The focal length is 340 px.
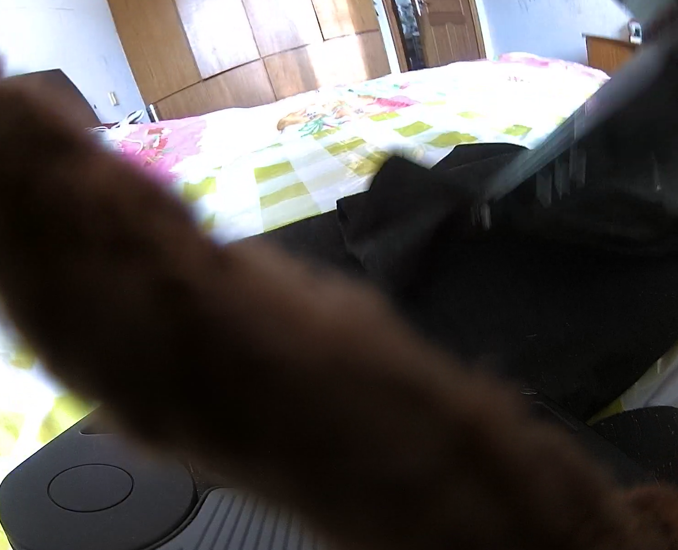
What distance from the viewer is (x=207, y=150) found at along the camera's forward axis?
72.0 centimetres

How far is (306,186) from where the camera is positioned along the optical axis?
0.378 metres

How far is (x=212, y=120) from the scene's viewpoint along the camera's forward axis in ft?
3.345

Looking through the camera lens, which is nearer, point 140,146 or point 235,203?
point 235,203

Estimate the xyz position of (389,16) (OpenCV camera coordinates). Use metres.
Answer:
(0.455, -2.210, 2.278)

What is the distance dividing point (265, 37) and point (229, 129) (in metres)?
1.482

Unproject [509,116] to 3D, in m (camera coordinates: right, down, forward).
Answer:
(0.269, -0.251, 0.450)

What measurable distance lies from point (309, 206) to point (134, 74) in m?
2.314

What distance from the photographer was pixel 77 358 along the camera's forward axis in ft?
0.198

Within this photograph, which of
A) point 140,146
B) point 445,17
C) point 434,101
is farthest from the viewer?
point 445,17

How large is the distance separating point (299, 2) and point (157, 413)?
2.446 metres

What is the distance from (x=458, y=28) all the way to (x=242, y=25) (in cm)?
186.7

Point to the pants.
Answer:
[534,284]

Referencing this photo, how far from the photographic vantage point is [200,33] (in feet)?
5.475

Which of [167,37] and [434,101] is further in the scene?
[167,37]

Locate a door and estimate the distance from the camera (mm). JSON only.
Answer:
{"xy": [438, 15], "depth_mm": 2165}

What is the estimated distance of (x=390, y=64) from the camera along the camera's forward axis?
2.097 meters

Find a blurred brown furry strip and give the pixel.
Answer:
(237, 316)

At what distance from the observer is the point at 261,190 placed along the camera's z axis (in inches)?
16.09

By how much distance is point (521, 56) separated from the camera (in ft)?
3.706
